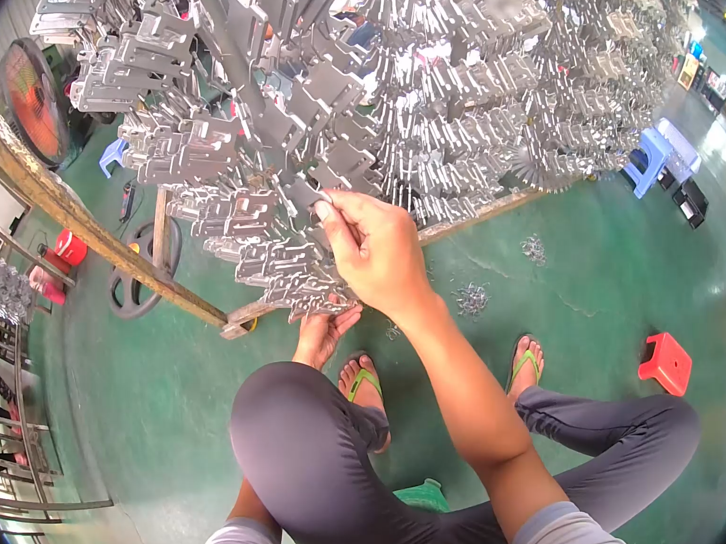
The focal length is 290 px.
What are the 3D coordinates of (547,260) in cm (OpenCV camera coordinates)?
(62.0, -3.8, 83.7)

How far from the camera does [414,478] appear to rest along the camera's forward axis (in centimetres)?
60.1

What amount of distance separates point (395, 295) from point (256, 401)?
0.151m

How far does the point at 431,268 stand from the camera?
2.856 feet

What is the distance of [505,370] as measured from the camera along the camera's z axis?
703 millimetres

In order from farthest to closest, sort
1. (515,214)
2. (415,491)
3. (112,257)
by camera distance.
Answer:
1. (515,214)
2. (415,491)
3. (112,257)

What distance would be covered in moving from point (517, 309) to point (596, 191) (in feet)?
2.551

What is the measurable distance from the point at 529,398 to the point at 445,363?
0.445 metres

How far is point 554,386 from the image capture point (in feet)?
2.125

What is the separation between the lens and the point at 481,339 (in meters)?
0.761

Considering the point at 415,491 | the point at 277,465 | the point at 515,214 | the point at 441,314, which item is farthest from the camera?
the point at 515,214

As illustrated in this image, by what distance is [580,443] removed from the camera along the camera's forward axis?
0.337 m

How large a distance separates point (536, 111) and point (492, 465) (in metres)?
0.618

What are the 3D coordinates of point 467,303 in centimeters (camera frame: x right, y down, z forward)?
(30.2, 9.1, 80.0)

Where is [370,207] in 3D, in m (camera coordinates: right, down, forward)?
(0.006, -0.054, 0.240)

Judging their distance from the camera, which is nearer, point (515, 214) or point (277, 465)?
point (277, 465)

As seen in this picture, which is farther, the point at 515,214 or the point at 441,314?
the point at 515,214

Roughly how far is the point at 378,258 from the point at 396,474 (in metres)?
0.653

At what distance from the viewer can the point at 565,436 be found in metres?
0.378

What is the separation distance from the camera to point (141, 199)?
127.0 centimetres

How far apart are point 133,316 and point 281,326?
2.240ft

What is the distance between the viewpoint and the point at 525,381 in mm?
603
